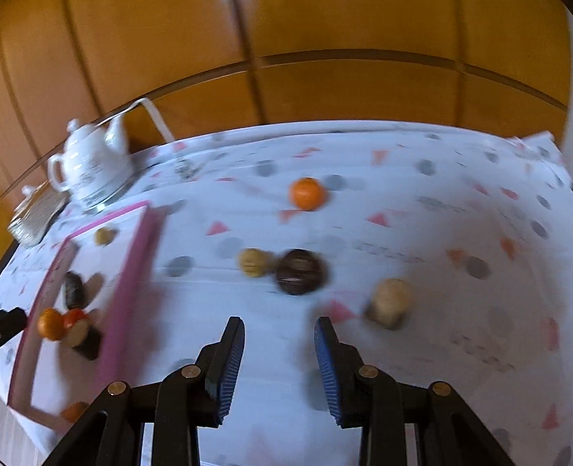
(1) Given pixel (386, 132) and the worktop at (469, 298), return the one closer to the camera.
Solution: worktop at (469, 298)
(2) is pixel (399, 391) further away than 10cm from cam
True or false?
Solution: false
